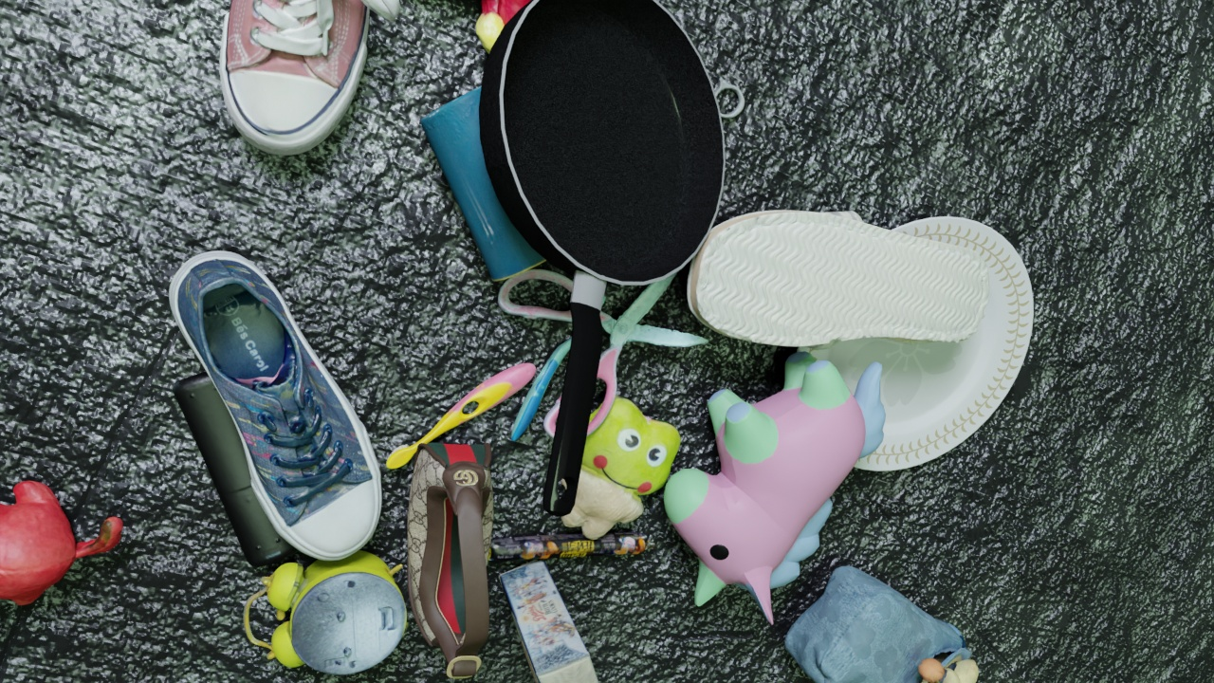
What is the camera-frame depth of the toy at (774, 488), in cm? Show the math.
Edges: (836, 369), (695, 604)
Physical size across the line of sight: about 22.6 cm
Apparent size = sqrt((836 - 695)^2 + (604 - 369)^2) = 274 px
Focal length: about 870 px
Distance = focal length * physical size / apparent size = 870 * 22.6 / 274 = 71.8 cm
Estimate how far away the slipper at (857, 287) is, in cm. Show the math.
Edges: (688, 280), (988, 278)
Physical size across the line of sight: about 23.9 cm
Apparent size = sqrt((988 - 688)^2 + (280 - 278)^2) = 300 px
Distance = focal length * physical size / apparent size = 870 * 23.9 / 300 = 69.3 cm
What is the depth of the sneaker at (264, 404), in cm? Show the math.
Edges: (213, 252), (350, 556)
Physical size across the line of sight: about 22.6 cm
Apparent size = sqrt((350 - 213)^2 + (556 - 252)^2) = 333 px
Distance = focal length * physical size / apparent size = 870 * 22.6 / 333 = 59.0 cm
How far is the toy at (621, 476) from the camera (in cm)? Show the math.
Edges: (657, 419), (586, 536)
Physical size across the line of sight: about 11.1 cm
Apparent size = sqrt((657 - 586)^2 + (536 - 419)^2) = 137 px
Distance = focal length * physical size / apparent size = 870 * 11.1 / 137 = 70.5 cm
